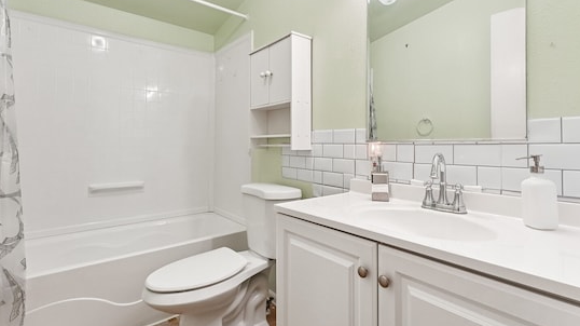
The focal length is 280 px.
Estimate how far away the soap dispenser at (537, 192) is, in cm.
74.3
